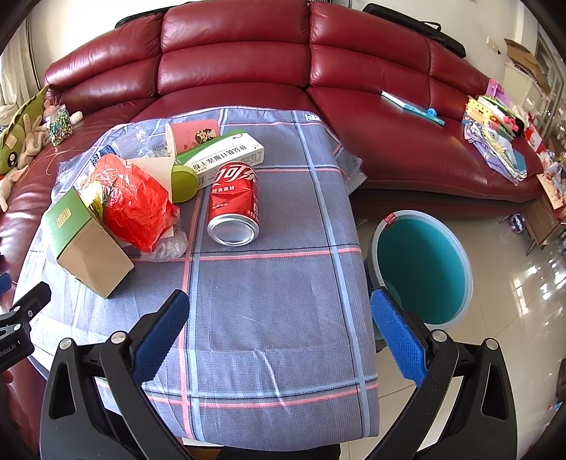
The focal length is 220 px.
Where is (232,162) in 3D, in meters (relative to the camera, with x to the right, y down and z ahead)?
(-0.062, -0.084, 0.261)

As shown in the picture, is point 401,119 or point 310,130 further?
point 401,119

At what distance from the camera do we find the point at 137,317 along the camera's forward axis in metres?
0.191

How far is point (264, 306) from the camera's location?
0.216 metres

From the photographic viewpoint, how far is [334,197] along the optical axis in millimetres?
310

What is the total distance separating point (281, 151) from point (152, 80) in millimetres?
907

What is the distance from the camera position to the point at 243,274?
9.28 inches

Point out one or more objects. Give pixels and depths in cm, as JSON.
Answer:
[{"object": "teal bin", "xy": [423, 270], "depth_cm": 43.2}]

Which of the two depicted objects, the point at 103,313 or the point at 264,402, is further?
the point at 103,313

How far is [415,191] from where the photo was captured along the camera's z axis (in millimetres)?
638

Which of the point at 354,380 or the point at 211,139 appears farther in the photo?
the point at 211,139

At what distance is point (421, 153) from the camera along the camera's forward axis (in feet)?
1.901

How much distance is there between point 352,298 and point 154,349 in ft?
0.673

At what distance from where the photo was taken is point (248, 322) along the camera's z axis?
205 millimetres

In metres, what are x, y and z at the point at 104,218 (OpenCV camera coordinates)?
(-0.209, -0.014, 0.195)

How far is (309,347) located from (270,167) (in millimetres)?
266

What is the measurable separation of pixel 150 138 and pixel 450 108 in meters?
1.492

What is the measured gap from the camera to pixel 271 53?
74.4 cm
